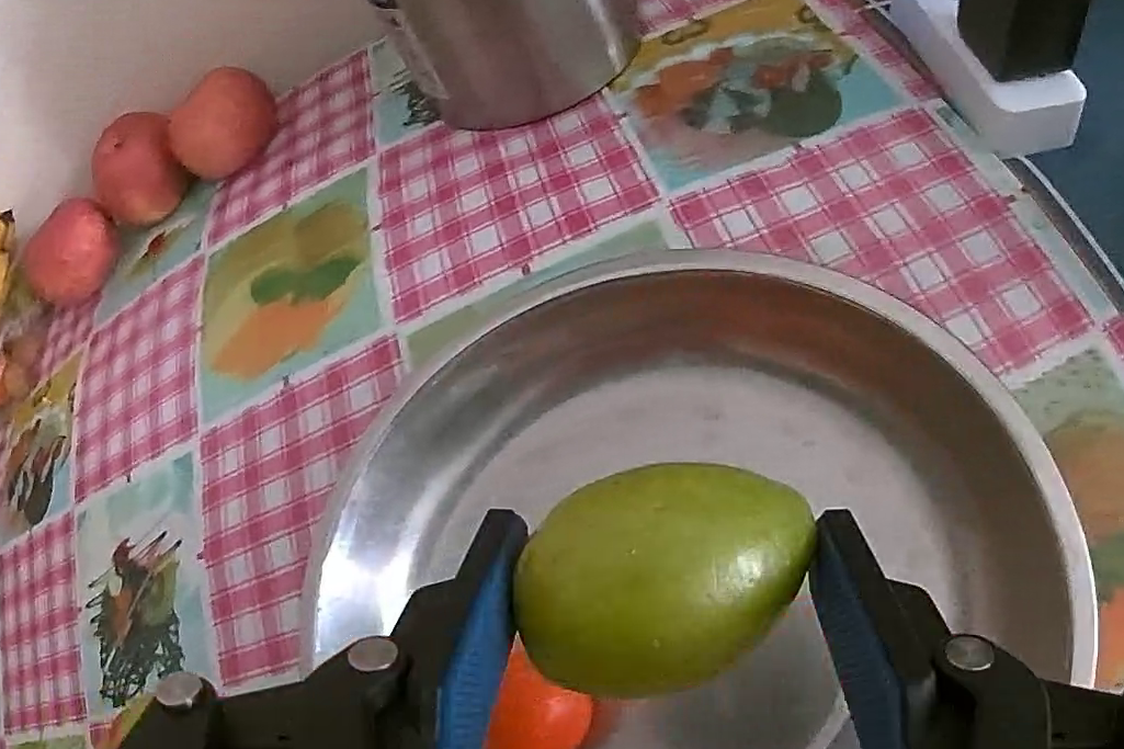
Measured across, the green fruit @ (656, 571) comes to 47 mm.
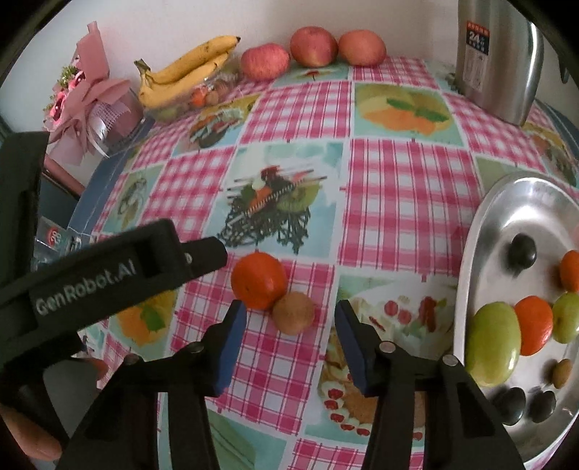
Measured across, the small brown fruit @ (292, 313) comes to 26 mm.
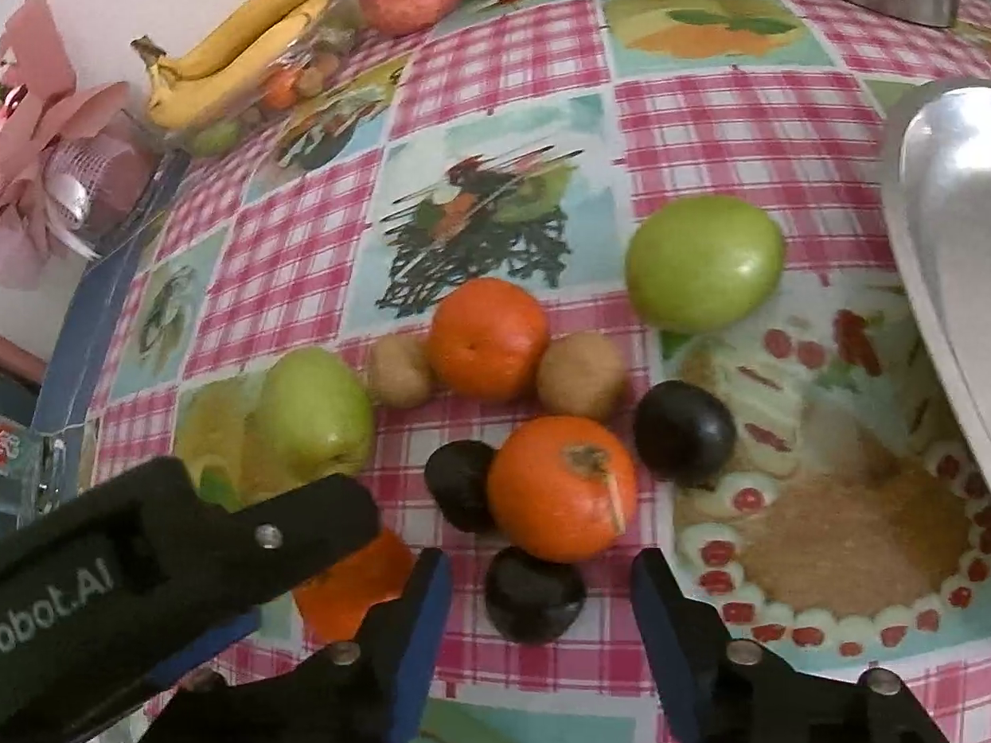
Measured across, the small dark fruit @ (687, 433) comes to 26 mm.
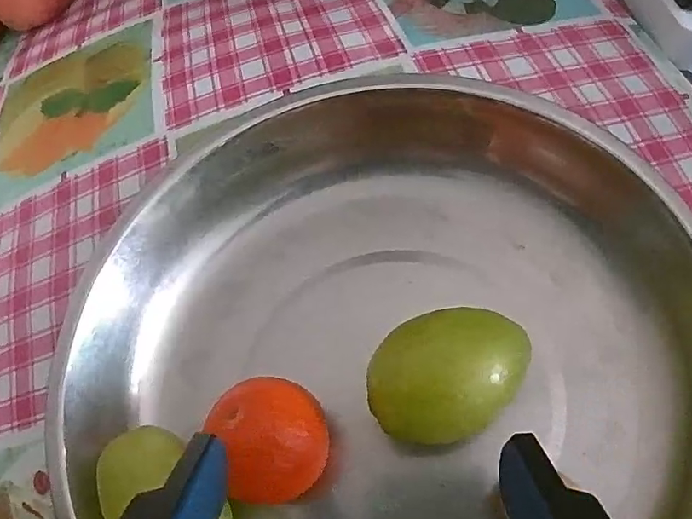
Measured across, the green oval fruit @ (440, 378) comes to 47 mm.
